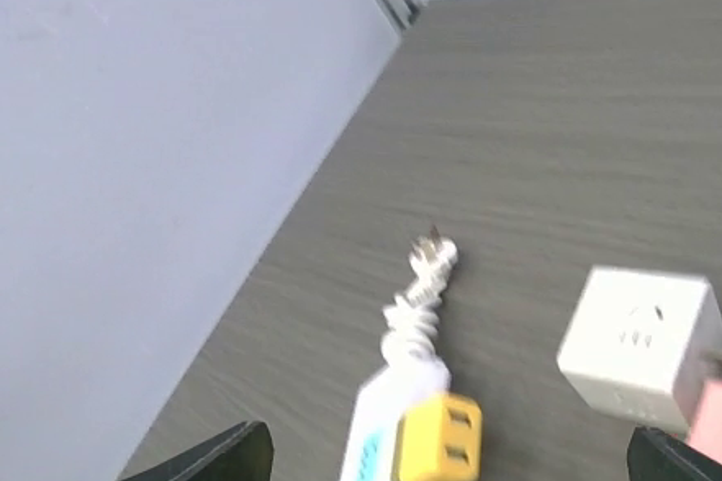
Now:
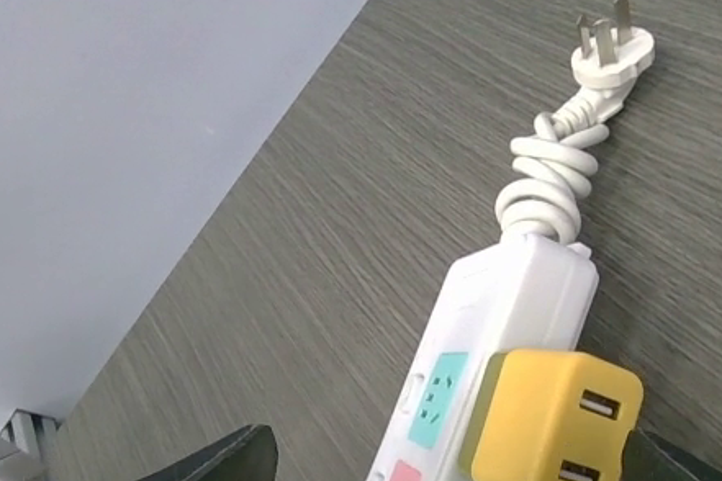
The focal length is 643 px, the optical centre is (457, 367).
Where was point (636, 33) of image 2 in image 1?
[444, 244]
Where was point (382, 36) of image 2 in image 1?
[281, 269]
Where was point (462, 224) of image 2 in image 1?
[360, 375]
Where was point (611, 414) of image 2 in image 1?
[468, 426]
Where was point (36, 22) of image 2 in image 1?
[24, 290]
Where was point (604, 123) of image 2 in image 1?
[438, 296]
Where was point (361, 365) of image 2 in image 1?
out of view
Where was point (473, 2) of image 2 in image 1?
[342, 240]
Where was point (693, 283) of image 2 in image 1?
[507, 376]
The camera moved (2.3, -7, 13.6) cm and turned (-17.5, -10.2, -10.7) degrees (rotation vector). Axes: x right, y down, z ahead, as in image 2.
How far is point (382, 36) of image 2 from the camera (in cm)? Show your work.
Same point in image 1: (281, 269)
Lens distortion: small
Corrected for the turn = (281, 269) rotated by (17.5, 10.2, 10.7) degrees = (430, 35)
Shift in x = 430 - 382 = 48 px
Pixels from centre = 430 - 457 = -27 px
Depth = (focal length * move right - pixels from centre * move ahead) / shift = (643 * 2.3 - (-27) * 13.6) / 48 = (1478.9 - (-367.2)) / 48 = 1846.1 / 48 = 38.5 cm
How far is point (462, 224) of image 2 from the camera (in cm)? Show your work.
Same point in image 1: (360, 375)
Lens distortion: small
Corrected for the turn = (360, 375) rotated by (17.5, 10.2, 10.7) degrees = (493, 166)
Shift in y = 166 - 224 = -58 px
Pixels from centre = 166 - 367 = -201 px
Depth = (focal length * move down - pixels from centre * move ahead) / shift = (643 * (-7) - (-201) * 13.6) / (-58) = (-4501 - (-2733.6)) / (-58) = -1767.4 / (-58) = 30.5 cm
